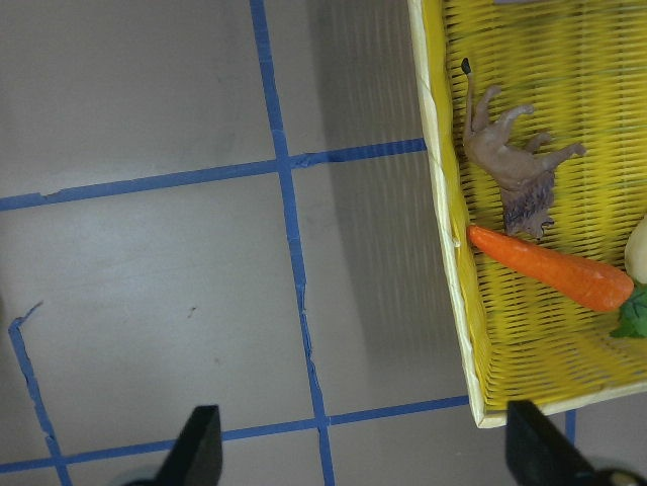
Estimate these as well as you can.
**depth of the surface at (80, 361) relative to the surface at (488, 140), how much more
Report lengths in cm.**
about 6.4 centimetres

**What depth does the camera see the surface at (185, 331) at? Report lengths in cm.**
about 39.9 centimetres

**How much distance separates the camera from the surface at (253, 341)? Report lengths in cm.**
about 40.5 centimetres

